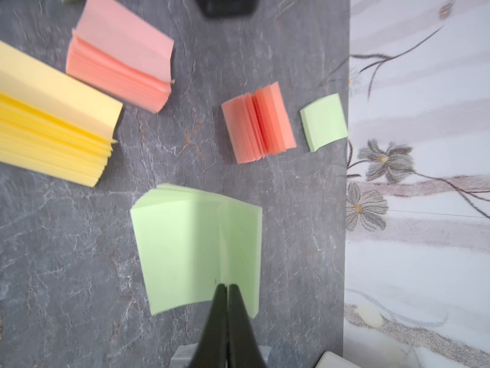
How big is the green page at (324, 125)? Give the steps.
Actual size ~ 8.0 cm
Edge pixels: (317, 99), (329, 142)
Size in pixels = sqrt((329 - 317)**2 + (142 - 99)**2) = 45 px
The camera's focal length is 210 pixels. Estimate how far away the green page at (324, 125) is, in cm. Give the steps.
Distance from the camera = focal length * actual size / size in pixels = 210 * 8.0 / 45 = 37.3 cm
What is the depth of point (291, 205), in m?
0.36
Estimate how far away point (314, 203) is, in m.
0.41
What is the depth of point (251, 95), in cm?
25.6
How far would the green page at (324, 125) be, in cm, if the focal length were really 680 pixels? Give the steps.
Distance from the camera = focal length * actual size / size in pixels = 680 * 8.0 / 45 = 120.9 cm
